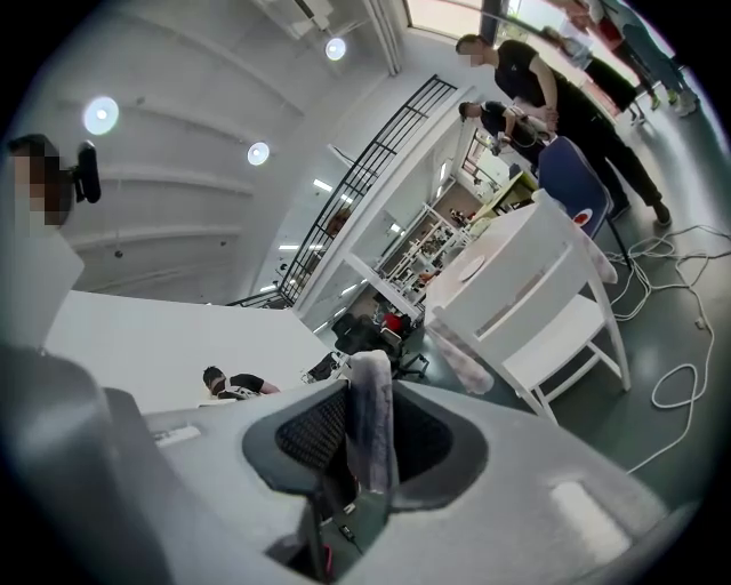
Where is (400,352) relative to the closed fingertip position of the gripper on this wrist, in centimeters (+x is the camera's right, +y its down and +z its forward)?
(38.0, 62.0, 172.9)

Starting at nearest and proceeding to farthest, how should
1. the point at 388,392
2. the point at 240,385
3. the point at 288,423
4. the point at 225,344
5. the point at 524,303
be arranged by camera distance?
the point at 288,423
the point at 388,392
the point at 524,303
the point at 240,385
the point at 225,344

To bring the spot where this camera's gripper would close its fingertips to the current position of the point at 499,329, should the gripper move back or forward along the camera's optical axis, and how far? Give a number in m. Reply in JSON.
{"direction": "forward", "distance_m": 0.219}

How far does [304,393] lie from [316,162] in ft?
17.75

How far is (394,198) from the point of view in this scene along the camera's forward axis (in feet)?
11.99

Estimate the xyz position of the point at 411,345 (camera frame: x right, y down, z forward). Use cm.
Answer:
(80.1, 95.7, 294.0)

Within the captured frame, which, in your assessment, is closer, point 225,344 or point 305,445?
point 305,445

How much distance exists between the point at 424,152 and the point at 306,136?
274.6 centimetres

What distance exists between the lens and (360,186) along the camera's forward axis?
3.76 meters

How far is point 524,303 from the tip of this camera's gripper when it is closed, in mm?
393

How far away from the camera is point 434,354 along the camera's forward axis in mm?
2051

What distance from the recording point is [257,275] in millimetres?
5389

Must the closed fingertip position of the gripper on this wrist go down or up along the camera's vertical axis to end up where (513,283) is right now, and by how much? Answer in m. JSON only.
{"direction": "up", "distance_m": 0.070}

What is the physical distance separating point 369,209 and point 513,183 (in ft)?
9.06

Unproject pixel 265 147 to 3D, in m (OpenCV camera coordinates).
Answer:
(-2.051, -2.922, 2.592)

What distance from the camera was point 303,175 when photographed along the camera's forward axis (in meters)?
3.98

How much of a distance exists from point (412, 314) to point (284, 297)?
392.8 cm

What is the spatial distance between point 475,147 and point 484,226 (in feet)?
18.18

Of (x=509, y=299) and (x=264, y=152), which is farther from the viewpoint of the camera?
(x=264, y=152)

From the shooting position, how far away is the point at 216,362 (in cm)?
129.9

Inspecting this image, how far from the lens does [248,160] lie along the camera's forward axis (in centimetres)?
269.5

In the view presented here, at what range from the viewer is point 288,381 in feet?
5.53

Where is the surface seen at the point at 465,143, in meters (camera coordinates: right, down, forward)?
(2.966, -4.467, 3.800)

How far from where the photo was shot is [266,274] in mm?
5622

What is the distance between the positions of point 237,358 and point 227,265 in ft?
13.40

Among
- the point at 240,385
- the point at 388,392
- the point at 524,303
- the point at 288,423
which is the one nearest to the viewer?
the point at 288,423

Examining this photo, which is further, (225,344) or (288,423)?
(225,344)
